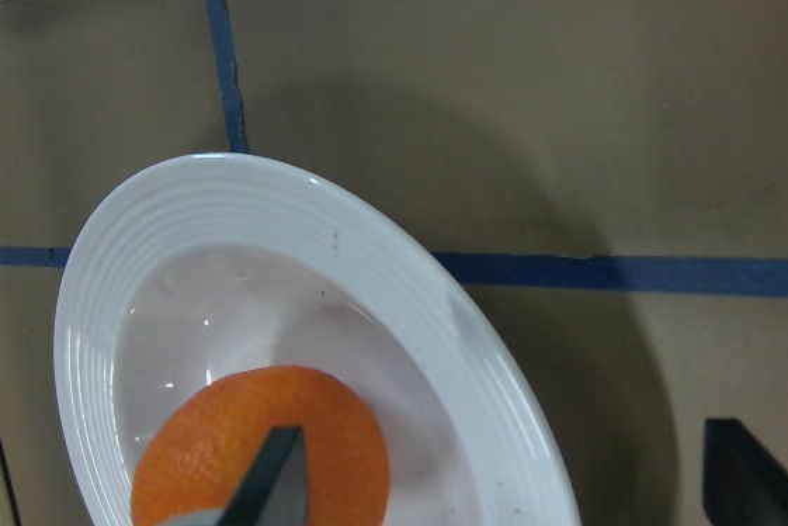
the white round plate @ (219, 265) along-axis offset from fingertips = 6.4 cm
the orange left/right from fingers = left 8.4 cm
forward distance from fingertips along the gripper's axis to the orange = 1.9 cm
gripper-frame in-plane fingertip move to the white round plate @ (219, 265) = left 9.1 cm, up 2.9 cm
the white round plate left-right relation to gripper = left
